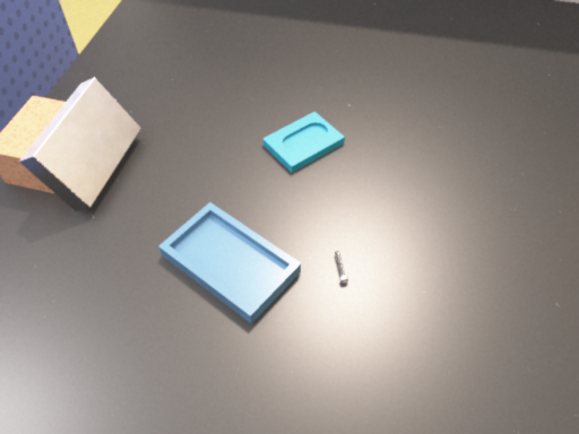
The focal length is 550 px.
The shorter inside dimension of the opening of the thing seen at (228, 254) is 54 millimetres.
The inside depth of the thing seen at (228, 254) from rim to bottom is 8 millimetres.
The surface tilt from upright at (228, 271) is 90 deg.
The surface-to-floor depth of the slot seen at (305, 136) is 5 millimetres.
